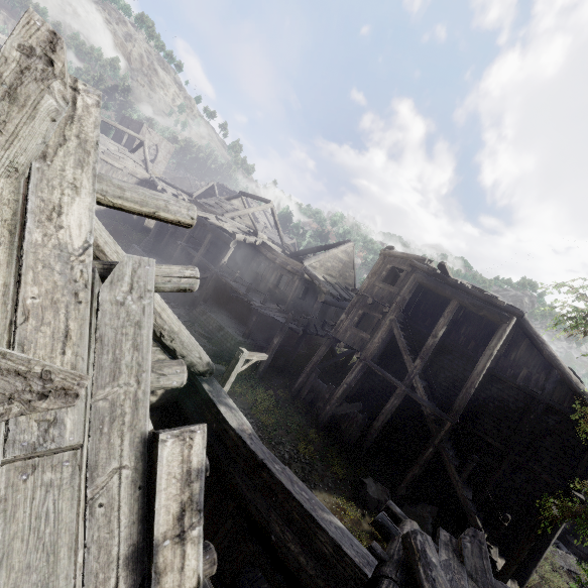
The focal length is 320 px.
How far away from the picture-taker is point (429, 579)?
151 inches

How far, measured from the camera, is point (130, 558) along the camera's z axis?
2122 millimetres

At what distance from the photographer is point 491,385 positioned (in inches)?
601

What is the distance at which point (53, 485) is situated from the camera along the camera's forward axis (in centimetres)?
193

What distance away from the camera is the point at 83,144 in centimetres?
237

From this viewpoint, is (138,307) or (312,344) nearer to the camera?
(138,307)

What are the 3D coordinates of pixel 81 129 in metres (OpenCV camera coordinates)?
(-1.52, -1.18, 2.38)

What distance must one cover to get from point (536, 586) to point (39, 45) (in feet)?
74.0

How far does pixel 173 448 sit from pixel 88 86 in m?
2.75

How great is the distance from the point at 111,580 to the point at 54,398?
3.98ft

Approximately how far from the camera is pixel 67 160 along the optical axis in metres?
2.27

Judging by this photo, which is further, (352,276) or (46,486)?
(352,276)

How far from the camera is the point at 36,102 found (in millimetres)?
2080

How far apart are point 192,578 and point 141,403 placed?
132cm

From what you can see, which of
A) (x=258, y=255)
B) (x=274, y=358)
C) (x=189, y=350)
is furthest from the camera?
(x=258, y=255)

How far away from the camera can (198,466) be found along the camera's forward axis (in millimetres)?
2446

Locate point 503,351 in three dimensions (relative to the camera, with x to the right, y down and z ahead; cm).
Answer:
(1018, 280, 1533)

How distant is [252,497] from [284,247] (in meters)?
27.5

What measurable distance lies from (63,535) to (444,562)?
5.95 metres

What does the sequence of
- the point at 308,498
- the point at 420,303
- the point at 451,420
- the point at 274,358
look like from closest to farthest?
the point at 308,498 → the point at 451,420 → the point at 420,303 → the point at 274,358

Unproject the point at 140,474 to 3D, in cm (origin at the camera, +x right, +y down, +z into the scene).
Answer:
(-107, 126, 225)

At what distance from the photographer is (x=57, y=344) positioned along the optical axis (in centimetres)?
205

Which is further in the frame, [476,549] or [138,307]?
[476,549]
